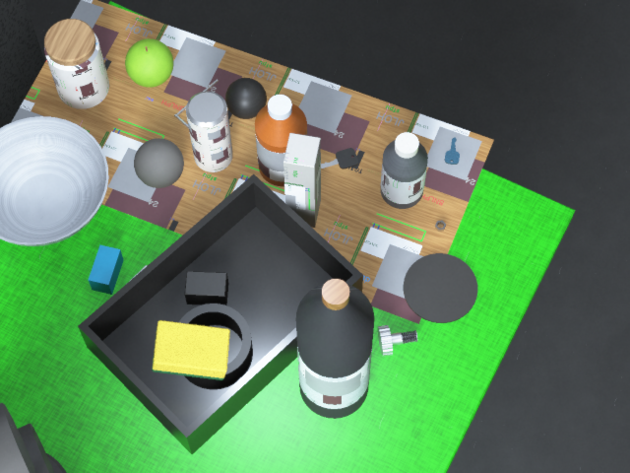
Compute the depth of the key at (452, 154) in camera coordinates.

6 ft

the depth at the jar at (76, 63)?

6 ft

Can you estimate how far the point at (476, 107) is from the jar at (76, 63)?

4 ft

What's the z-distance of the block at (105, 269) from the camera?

6 ft

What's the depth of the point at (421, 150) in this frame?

6 ft

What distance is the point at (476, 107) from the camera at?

9 ft

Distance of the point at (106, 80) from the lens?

6 ft

